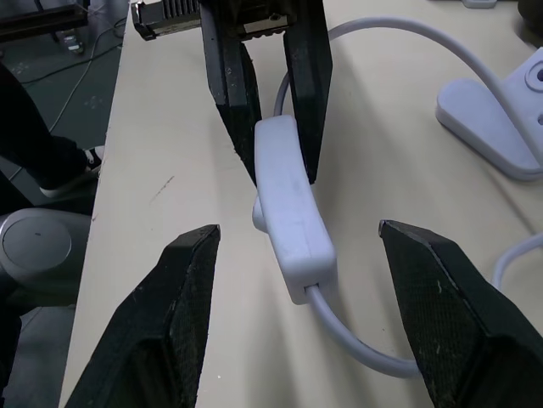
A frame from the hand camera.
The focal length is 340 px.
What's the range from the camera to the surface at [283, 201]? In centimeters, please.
9.2 centimeters from the camera.
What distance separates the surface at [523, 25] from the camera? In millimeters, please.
It's 244 millimeters away.
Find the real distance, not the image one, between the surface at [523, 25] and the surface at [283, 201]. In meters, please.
Straight line: 0.272 meters.
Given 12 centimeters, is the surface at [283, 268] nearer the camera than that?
Yes
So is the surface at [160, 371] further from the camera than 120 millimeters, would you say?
No
